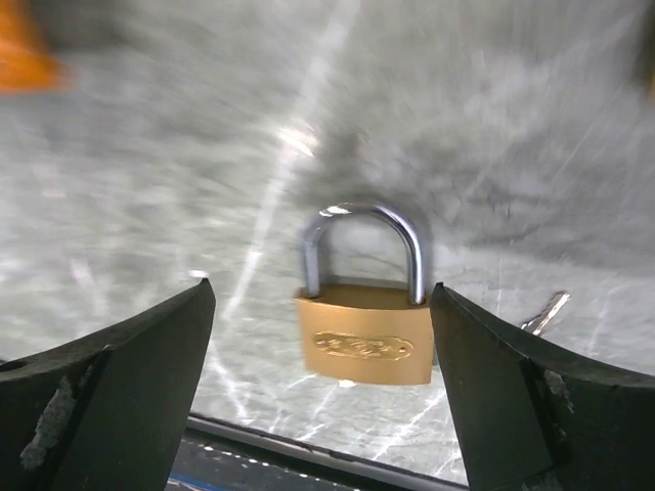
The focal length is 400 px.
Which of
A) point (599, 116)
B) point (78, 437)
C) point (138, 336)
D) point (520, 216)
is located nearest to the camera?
point (78, 437)

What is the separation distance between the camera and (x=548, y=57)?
131mm

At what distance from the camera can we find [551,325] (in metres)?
0.18

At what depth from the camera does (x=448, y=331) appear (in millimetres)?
126

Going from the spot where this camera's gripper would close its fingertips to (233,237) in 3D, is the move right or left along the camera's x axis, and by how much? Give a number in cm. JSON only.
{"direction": "left", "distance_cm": 4.6}

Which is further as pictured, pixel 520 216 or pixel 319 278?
pixel 319 278

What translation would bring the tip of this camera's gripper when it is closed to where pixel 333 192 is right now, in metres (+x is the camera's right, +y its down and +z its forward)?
(0.004, -0.041, 0.028)

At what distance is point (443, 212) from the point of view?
0.552 ft

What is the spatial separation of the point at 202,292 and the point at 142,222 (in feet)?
0.33

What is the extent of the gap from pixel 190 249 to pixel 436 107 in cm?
14.4

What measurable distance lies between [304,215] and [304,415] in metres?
0.15

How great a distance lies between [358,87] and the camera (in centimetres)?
15.2

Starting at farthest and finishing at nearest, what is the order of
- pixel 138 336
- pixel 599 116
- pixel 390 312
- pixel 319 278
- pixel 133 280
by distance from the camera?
1. pixel 133 280
2. pixel 319 278
3. pixel 390 312
4. pixel 599 116
5. pixel 138 336

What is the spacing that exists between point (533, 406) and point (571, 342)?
136 mm

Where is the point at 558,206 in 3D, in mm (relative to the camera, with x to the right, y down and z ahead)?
(86, -14, 155)

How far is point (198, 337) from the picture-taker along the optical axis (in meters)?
0.13

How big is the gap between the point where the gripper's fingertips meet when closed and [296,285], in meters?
0.06

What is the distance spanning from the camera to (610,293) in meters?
0.17

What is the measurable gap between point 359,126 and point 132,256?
0.15 meters

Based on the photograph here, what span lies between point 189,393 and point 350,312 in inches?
3.24

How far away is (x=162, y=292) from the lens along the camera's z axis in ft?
0.79

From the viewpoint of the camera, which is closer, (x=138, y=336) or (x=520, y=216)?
(x=138, y=336)

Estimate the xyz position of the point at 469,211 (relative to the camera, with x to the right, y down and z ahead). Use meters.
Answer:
(0.055, -0.013, 0.165)

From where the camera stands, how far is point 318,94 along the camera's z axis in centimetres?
15.7

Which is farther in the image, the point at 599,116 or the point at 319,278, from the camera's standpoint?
the point at 319,278

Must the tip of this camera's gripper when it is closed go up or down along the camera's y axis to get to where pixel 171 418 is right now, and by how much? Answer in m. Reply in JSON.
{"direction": "down", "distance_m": 0.030}

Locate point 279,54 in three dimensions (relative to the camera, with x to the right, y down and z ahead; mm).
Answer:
(-21, -72, 153)
